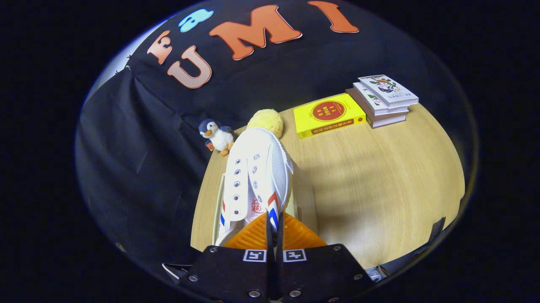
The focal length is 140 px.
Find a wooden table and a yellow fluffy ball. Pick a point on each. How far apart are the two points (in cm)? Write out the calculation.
Wooden table: at (379, 185), depth ≈ 28.2 cm
Yellow fluffy ball: at (265, 121), depth ≈ 51.1 cm
Offset in the image plane ≈ 39.5 cm
Depth offset = 51.1 - 28.2 = 22.9 cm
Straight-line distance = √(offset in the image plane² + depth offset²) = √(39.5² + 22.9²) = 45.7 cm
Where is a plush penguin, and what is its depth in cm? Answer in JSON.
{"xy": [217, 136], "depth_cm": 63.6}
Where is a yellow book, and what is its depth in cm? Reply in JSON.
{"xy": [329, 114], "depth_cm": 47.5}
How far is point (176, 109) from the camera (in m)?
0.824
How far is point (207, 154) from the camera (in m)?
1.081
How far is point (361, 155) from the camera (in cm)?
36.3
